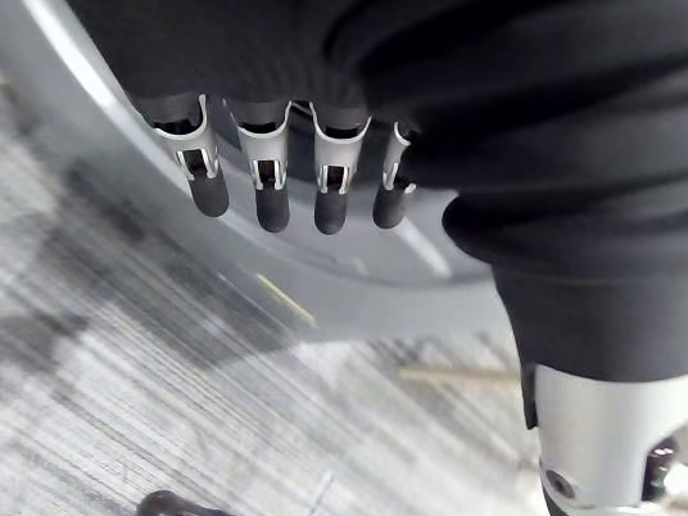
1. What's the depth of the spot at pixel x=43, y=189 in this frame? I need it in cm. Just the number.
51.5
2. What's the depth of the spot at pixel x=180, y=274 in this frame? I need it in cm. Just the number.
56.9
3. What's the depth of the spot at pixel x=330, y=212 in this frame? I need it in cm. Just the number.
16.3
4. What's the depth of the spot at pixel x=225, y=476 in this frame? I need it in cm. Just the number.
54.7
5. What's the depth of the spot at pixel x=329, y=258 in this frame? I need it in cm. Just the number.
35.7
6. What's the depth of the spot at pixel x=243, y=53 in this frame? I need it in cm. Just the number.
6.6
